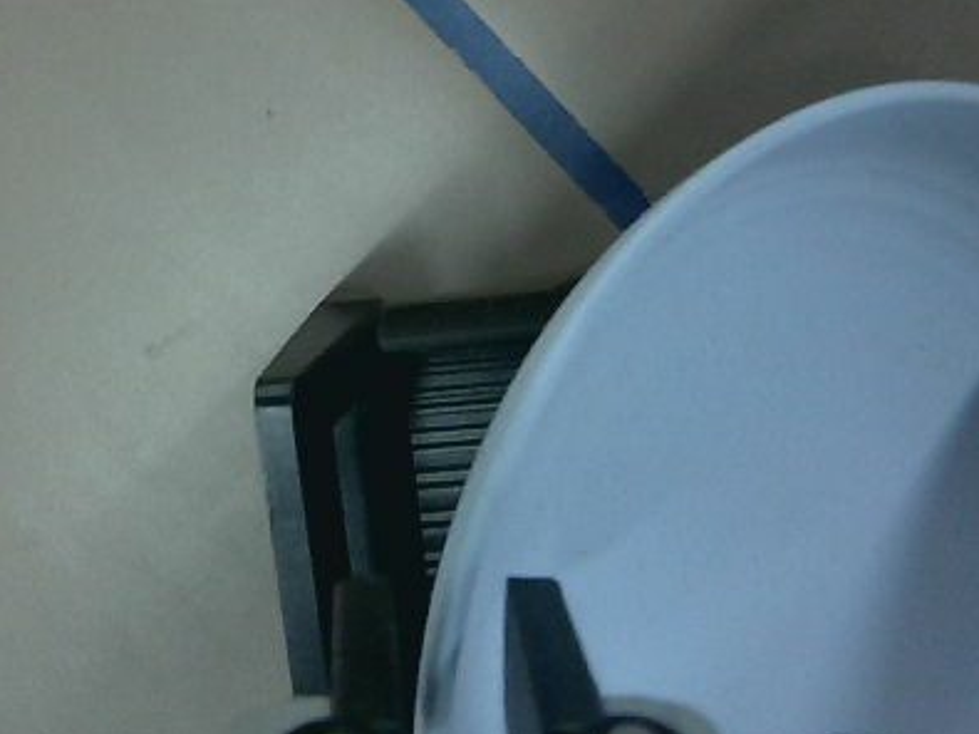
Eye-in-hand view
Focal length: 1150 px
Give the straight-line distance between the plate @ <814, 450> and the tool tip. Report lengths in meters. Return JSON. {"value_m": 0.095}
